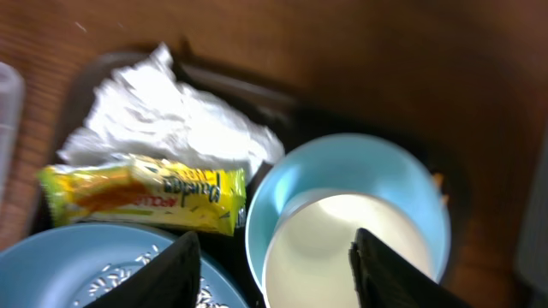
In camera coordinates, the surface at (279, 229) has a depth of twelve centimetres.
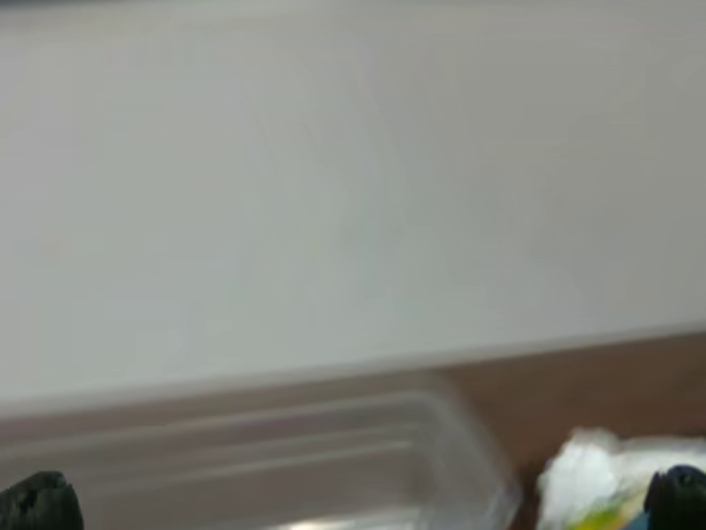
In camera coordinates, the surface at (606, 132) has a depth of sixty-two centimetres.
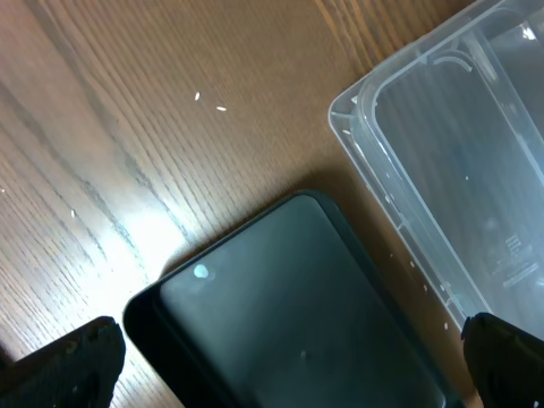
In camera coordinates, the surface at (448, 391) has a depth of thirty-four centimetres.
